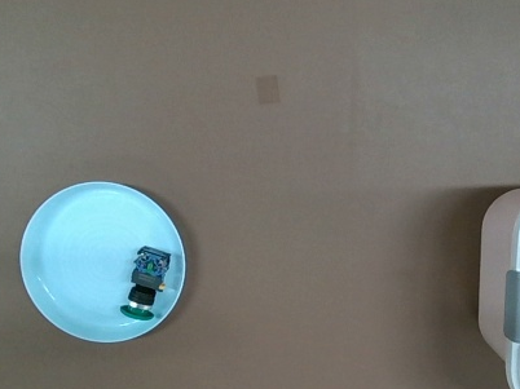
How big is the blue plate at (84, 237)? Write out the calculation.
True size ≈ 18.3 cm
Edges: (21, 262), (184, 262)
Apparent size = 184 - 21 = 163 px
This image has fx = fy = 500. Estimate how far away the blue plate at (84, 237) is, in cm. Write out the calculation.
Depth = focal length × true size / apparent size = 500 × 18.3 / 163 = 56.1 cm
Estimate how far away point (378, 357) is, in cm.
60.5
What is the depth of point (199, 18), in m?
0.543
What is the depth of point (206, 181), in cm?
57.0
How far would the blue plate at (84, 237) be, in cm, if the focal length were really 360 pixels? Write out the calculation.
Depth = focal length × true size / apparent size = 360 × 18.3 / 163 = 40.4 cm
